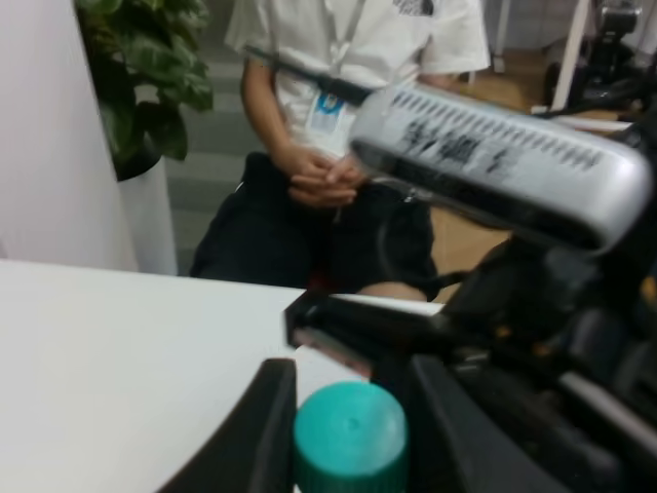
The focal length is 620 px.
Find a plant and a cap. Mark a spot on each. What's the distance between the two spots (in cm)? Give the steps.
Plant: at (140, 41), depth ≈ 111.5 cm
Cap: at (350, 425), depth ≈ 11.0 cm
Gap in the image plane ≈ 53.1 cm
Depth gap = 111.5 − 11.0 = 100.5 cm
Total distance = √(gap in the image plane² + depth gap²) = √(53.1² + 100.5²) = 113.7 cm
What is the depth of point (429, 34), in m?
1.19
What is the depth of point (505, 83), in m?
3.50
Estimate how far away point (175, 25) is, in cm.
118.5
